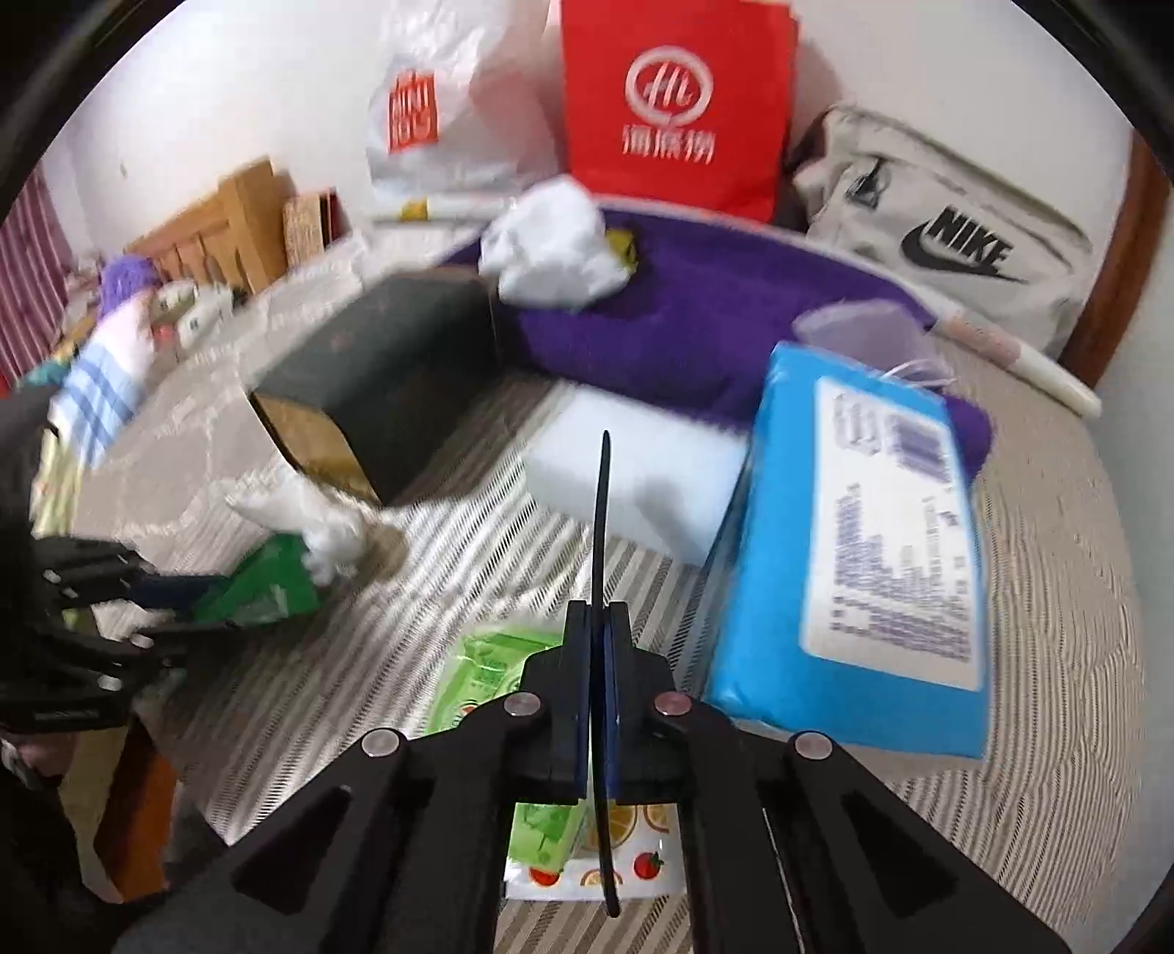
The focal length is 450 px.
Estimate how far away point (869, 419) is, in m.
0.147
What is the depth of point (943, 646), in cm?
9.4
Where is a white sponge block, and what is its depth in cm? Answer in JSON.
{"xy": [674, 468], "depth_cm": 17.2}
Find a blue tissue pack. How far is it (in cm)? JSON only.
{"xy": [853, 634], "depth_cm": 9.9}
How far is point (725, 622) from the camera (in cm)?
11.5
